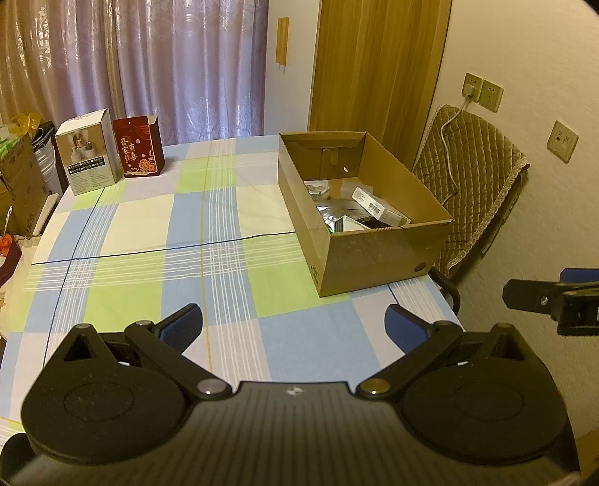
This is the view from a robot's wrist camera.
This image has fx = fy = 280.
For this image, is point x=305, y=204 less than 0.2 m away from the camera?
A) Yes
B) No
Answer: B)
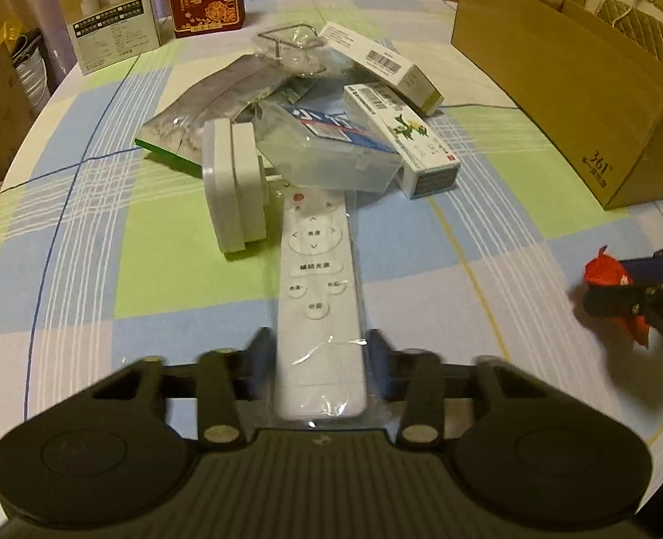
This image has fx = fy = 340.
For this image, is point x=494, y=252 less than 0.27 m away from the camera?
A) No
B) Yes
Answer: B)
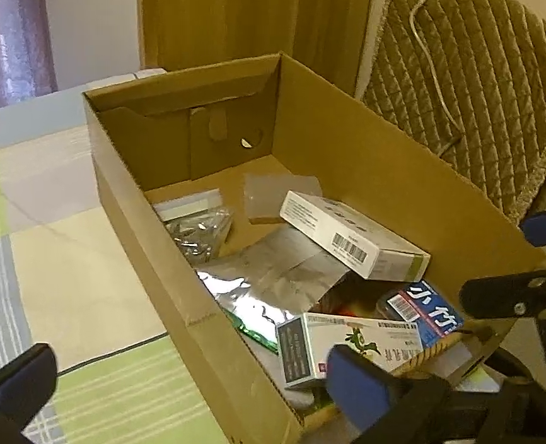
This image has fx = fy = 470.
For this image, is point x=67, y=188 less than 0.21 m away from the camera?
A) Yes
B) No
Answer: B)
